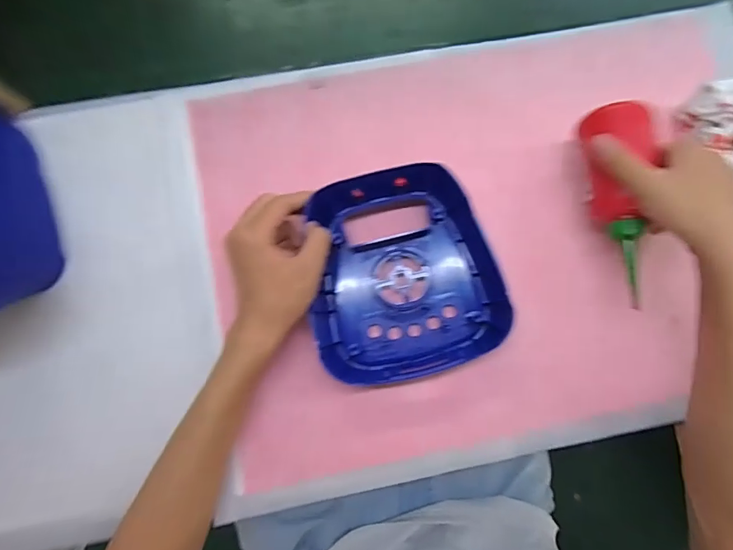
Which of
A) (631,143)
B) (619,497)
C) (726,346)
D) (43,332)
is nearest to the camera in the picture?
(726,346)

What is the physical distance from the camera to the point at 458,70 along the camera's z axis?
0.437 meters

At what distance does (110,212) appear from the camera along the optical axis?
431 millimetres

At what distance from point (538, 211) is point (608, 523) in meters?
0.982

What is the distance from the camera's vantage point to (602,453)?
1.061 m

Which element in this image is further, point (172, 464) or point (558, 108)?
point (558, 108)

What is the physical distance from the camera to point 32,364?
1.392 ft

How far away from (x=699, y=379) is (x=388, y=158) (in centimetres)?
34.0

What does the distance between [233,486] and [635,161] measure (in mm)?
429

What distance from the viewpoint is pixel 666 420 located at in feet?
1.203

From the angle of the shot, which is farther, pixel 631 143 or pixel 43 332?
pixel 43 332

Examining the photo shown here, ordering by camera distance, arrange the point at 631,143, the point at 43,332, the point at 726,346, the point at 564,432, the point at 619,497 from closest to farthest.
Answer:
the point at 726,346
the point at 631,143
the point at 564,432
the point at 43,332
the point at 619,497

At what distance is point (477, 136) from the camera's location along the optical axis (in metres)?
0.448

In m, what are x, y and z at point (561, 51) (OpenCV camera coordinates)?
(0.192, -0.219, 0.416)

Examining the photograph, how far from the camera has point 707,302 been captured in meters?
0.319

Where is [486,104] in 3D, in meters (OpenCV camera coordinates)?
(0.124, -0.175, 0.442)

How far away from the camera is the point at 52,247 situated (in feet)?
1.421

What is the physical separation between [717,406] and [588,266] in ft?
0.521

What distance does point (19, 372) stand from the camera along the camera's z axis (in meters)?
0.425

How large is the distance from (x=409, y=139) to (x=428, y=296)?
6.58 inches

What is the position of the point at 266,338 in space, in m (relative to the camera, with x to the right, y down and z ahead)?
(-0.076, 0.049, 0.350)

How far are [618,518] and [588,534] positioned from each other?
91mm
